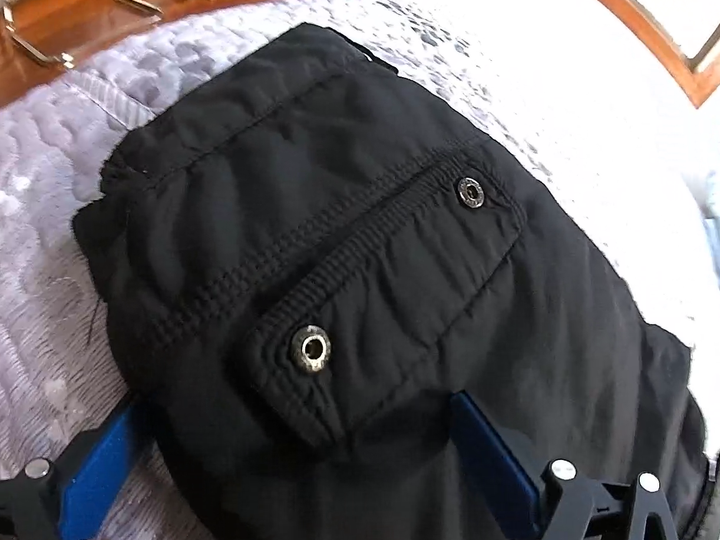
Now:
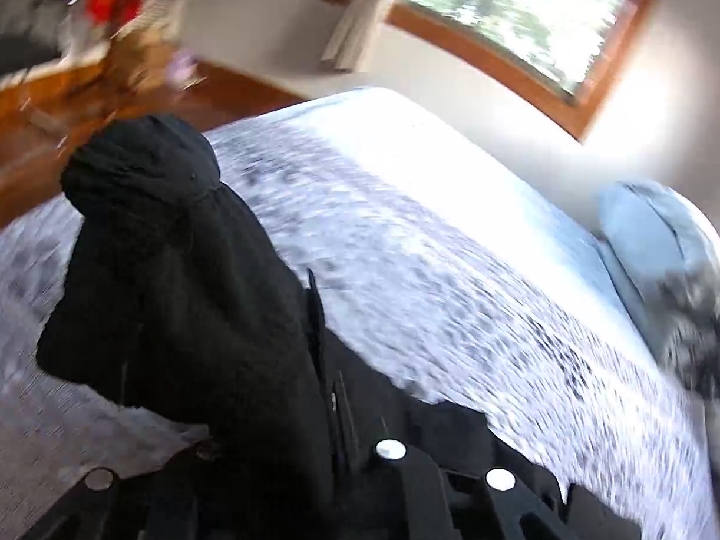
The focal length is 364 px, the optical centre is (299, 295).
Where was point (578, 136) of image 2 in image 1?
[697, 104]
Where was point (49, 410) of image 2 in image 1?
hidden
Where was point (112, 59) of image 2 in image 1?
out of view
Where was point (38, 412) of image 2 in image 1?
hidden
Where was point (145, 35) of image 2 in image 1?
out of view
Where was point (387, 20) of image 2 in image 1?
out of view
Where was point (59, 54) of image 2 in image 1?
out of view
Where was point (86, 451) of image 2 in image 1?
hidden
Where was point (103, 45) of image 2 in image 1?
out of view
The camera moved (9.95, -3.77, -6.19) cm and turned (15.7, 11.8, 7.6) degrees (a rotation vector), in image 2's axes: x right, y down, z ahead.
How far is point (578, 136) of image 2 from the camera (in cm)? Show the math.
In image 1: (697, 104)
Lens distortion: too large to triangulate
Estimated depth ≈ 136.3 cm
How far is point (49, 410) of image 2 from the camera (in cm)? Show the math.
In image 1: hidden, so can't triangulate
Estimated depth ≈ 19.3 cm
